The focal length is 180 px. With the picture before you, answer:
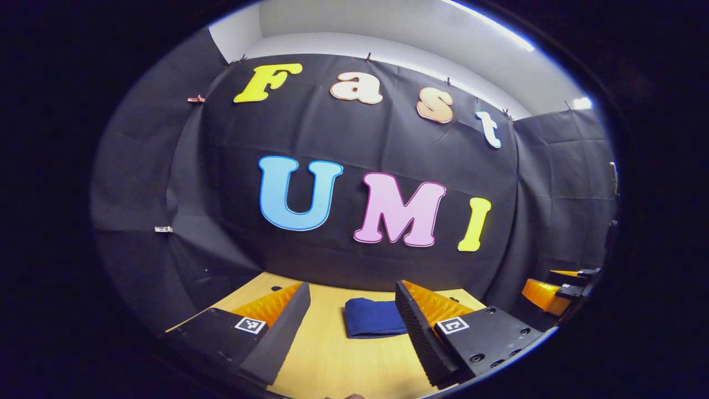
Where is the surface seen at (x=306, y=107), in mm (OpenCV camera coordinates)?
(-221, -504, 700)

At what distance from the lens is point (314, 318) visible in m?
0.509

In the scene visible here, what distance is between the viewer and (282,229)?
0.683 meters

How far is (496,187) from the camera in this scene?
747mm

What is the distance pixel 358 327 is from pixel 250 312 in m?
0.567

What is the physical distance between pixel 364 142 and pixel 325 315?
818mm

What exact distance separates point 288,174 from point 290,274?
0.534 meters

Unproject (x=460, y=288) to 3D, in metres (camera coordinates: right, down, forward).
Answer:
(0.612, 0.556, 0.763)

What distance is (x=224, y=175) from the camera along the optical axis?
25.08 inches

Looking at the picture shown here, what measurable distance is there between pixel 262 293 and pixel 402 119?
1.118m

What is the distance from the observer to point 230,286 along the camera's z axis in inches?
25.75

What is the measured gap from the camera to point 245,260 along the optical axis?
2.405 ft

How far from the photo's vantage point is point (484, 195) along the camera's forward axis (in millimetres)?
740

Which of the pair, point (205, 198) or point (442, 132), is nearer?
point (205, 198)

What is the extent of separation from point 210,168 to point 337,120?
0.650 metres

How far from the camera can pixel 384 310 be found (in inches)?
22.19

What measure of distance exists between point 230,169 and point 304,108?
1.515 ft

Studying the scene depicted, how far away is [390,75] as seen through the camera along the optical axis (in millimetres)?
805

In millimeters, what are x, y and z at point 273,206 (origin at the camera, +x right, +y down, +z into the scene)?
(-319, 18, 664)

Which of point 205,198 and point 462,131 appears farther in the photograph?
point 462,131
